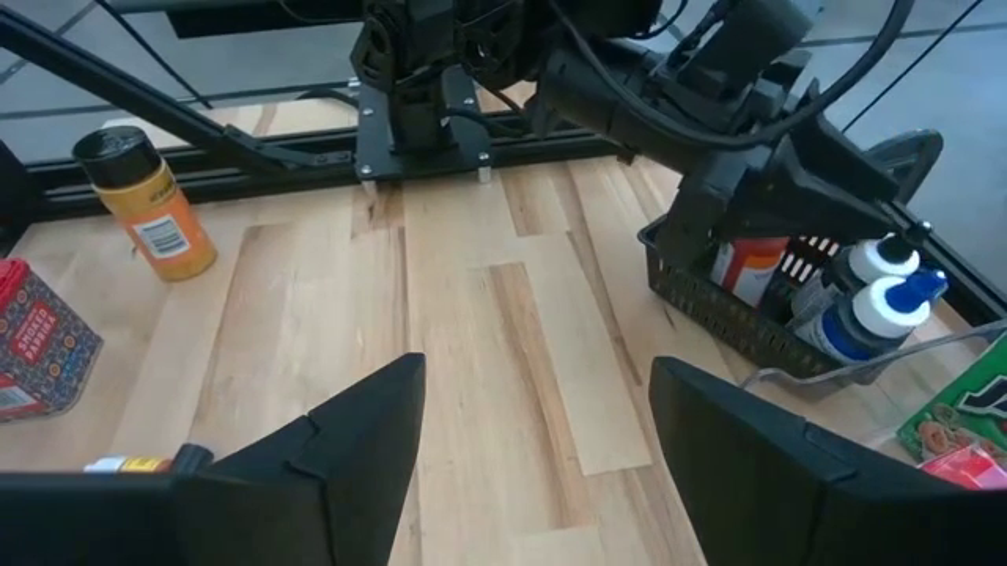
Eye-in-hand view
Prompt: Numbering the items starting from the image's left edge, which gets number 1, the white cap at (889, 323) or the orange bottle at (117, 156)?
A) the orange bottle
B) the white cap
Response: A

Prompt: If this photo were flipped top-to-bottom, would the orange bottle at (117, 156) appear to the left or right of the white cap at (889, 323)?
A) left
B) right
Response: A

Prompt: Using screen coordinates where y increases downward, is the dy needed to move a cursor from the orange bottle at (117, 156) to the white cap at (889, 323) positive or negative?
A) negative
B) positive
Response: B

